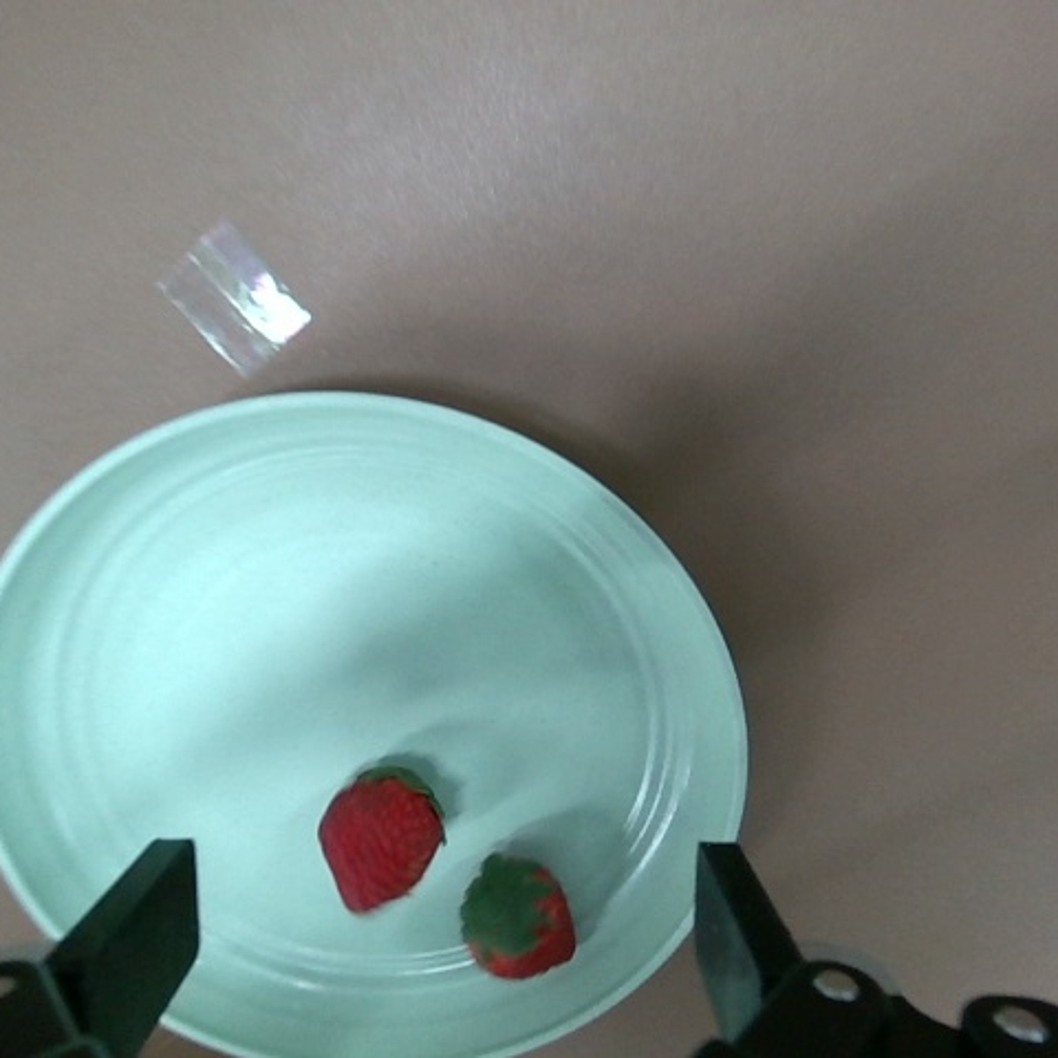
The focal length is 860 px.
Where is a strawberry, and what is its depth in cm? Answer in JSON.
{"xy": [519, 926], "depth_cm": 22.7}
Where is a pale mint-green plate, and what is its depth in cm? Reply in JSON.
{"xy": [287, 594], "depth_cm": 22.3}
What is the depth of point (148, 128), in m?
0.195
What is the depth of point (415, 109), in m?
0.193
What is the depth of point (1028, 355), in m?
0.207
